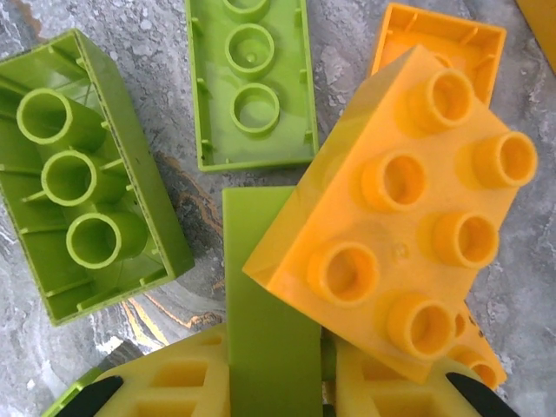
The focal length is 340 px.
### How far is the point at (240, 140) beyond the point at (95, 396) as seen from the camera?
Approximately 1.6 in.

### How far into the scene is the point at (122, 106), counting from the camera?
Approximately 3.6 in.

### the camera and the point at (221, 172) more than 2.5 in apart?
Yes.

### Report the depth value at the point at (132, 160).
Approximately 3.3 in.

